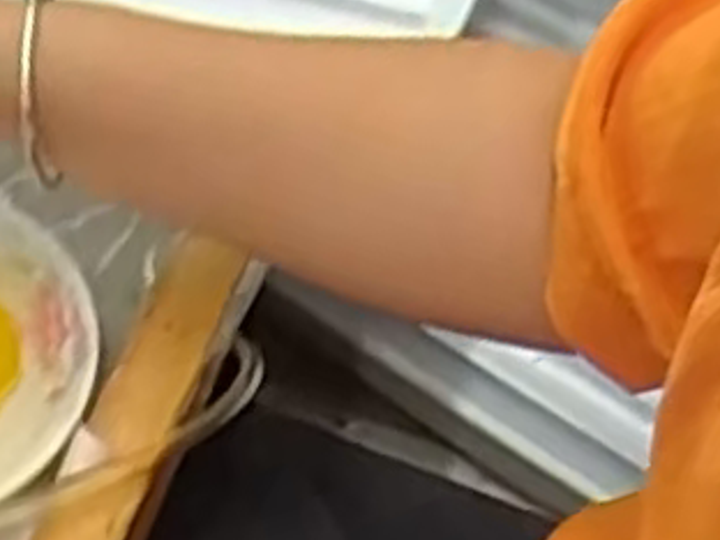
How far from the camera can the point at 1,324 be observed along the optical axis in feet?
1.72

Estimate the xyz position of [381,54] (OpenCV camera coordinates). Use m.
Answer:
(0.007, -0.068, 0.474)

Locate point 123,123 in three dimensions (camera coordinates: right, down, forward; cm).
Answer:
(-7.3, -4.5, 46.3)

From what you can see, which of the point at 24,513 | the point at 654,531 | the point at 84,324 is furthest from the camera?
the point at 84,324

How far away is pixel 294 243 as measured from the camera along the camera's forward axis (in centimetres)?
48.6

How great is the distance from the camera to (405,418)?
926 millimetres

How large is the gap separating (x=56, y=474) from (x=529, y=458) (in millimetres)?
473

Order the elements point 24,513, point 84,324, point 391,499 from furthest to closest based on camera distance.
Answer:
point 391,499 → point 84,324 → point 24,513

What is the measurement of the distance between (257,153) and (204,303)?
0.245 ft

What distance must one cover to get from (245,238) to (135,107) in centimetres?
5.6

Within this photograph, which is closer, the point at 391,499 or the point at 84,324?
the point at 84,324

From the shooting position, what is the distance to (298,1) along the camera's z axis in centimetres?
56.0

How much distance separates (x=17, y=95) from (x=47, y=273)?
0.08 meters

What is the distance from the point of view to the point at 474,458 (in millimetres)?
920

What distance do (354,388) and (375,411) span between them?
0.77 inches

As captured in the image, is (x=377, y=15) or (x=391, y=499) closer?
(x=377, y=15)

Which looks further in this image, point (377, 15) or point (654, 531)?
point (377, 15)

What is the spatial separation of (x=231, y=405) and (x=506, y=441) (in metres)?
0.41

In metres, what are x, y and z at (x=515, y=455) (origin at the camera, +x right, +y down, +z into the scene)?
(0.095, 0.113, 0.913)

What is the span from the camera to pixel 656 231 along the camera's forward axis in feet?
1.39

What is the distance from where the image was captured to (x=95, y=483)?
0.48m

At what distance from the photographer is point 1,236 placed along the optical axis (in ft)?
1.77

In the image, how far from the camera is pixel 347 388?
94.1 centimetres
